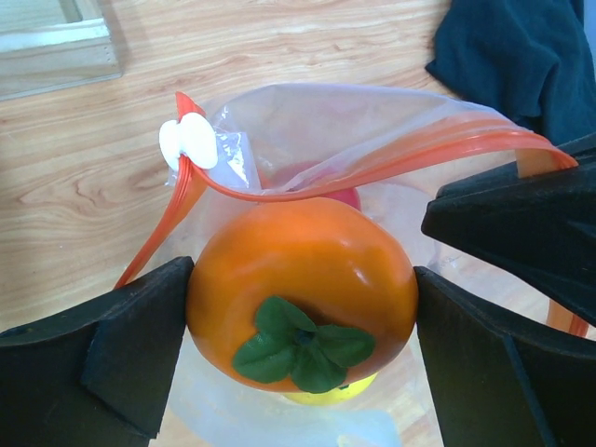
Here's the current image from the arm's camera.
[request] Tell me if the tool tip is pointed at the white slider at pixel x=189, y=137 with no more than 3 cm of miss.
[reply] Nope.
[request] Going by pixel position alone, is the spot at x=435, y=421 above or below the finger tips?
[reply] Below.
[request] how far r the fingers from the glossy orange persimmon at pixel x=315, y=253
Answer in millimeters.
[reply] Roughly 40 mm.
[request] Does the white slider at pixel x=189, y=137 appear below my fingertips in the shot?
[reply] Nope.
